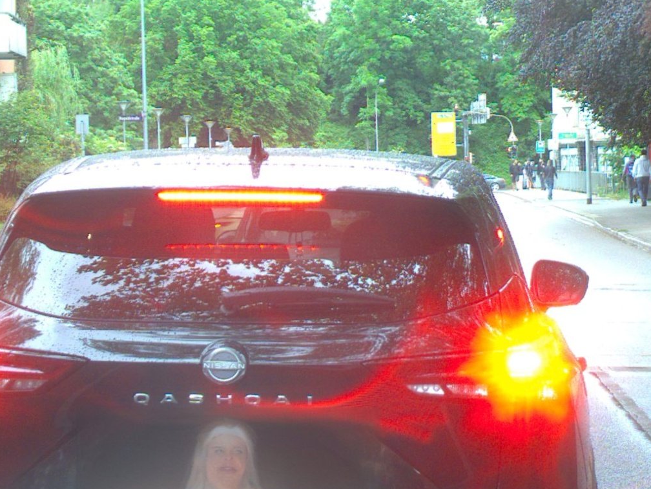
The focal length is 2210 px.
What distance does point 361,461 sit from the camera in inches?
202

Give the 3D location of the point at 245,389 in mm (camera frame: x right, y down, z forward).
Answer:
(-183, 330, 5109)

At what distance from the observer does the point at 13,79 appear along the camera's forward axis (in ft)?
224

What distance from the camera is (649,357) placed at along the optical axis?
18.9m

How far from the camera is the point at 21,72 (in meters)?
68.2

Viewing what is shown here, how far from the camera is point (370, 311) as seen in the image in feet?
17.4

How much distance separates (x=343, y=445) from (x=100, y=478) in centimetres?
58

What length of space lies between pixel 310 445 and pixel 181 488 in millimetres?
325

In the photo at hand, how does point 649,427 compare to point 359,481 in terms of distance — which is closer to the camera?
point 359,481

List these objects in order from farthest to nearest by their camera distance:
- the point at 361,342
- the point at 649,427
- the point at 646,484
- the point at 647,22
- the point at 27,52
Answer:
1. the point at 27,52
2. the point at 647,22
3. the point at 649,427
4. the point at 646,484
5. the point at 361,342

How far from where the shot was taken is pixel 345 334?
5.14 metres

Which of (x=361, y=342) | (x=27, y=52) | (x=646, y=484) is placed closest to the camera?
(x=361, y=342)

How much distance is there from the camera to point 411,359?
5143mm

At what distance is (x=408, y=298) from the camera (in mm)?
5245

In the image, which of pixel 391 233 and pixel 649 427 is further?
pixel 649 427

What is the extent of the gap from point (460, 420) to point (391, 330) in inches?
12.0

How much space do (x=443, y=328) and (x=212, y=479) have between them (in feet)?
2.10

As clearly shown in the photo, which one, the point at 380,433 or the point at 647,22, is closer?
the point at 380,433

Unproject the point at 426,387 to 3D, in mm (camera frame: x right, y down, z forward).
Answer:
(234, 329, 5120)

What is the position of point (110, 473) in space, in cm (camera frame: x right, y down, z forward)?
(-50, 53, 518)

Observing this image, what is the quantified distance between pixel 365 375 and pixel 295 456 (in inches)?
9.7

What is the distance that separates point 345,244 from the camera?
5100 millimetres

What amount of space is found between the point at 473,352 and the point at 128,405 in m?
0.79
